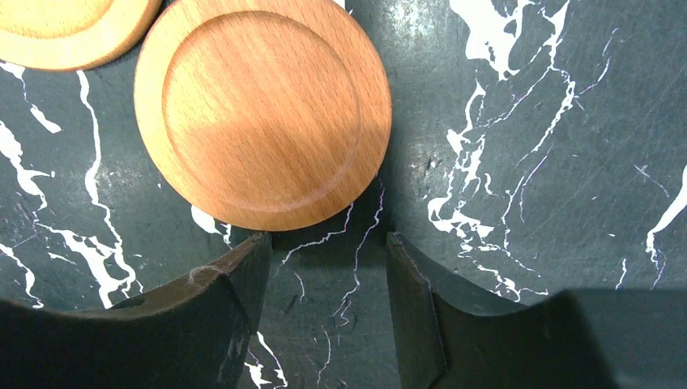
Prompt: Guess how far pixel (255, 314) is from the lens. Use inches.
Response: about 4.7 inches

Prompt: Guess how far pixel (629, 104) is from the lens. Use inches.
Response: about 5.0 inches

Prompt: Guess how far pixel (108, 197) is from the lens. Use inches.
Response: about 5.7 inches

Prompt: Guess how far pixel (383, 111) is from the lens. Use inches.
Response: about 4.7 inches

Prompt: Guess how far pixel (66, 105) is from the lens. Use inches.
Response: about 5.0 inches

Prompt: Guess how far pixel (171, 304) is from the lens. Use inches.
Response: about 2.8 inches

